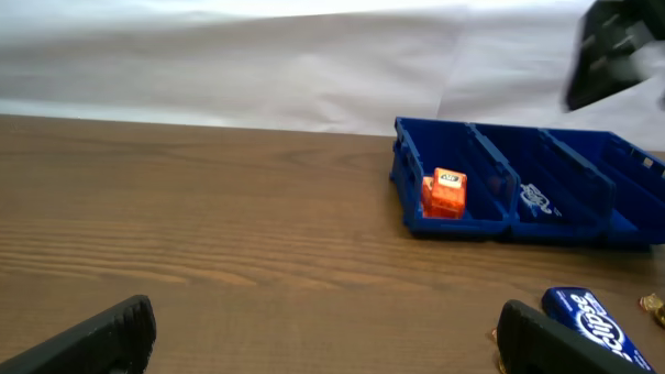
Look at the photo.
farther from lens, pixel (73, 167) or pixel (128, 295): pixel (73, 167)
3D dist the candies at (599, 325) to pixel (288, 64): 497 mm
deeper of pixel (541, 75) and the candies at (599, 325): pixel (541, 75)
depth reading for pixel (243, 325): 286 mm
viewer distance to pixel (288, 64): 563 mm
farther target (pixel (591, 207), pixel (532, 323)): pixel (591, 207)
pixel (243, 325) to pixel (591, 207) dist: 376 mm
